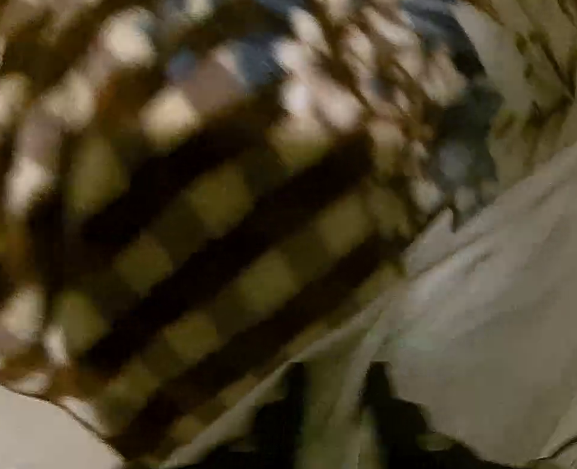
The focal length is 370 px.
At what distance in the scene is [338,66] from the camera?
116mm

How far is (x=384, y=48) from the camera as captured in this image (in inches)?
4.67

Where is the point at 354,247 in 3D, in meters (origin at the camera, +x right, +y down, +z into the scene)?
(0.022, 0.004, 0.123)

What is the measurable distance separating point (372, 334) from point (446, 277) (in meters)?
0.036

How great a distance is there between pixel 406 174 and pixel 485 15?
9.2cm

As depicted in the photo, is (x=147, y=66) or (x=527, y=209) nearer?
(x=147, y=66)

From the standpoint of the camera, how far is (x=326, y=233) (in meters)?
0.120

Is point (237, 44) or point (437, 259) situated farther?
point (437, 259)

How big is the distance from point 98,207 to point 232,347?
0.205 ft

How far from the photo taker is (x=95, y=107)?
0.098 m

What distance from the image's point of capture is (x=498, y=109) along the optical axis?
13.3 centimetres

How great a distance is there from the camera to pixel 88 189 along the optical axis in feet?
0.328

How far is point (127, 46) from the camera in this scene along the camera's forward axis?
9.9 centimetres

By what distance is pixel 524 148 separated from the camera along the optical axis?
0.455ft

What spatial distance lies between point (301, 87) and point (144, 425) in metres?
0.127

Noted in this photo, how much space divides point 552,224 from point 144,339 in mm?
178

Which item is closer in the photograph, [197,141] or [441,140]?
[197,141]

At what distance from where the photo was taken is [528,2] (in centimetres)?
13.4

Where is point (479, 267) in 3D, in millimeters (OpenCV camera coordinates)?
(76, 12, 131)

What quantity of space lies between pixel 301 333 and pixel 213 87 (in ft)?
0.282

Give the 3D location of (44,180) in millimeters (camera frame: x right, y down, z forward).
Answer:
(-77, -19, 96)
